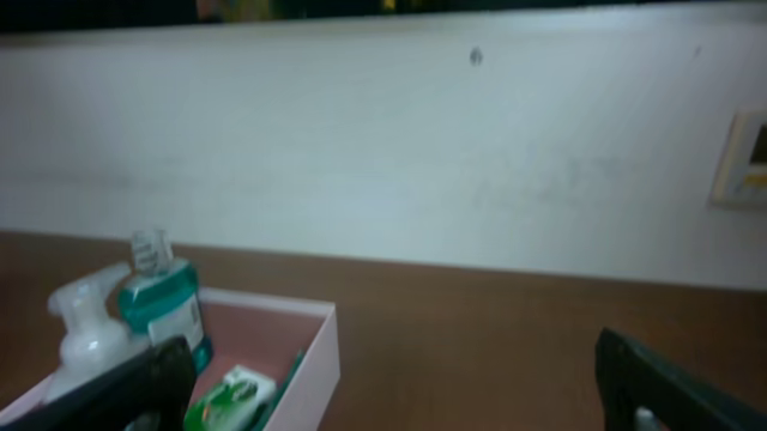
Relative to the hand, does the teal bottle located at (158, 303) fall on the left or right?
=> Left.
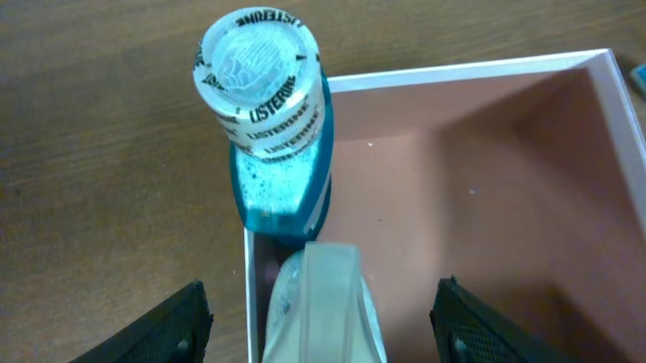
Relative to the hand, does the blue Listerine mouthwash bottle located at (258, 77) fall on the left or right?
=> Left.
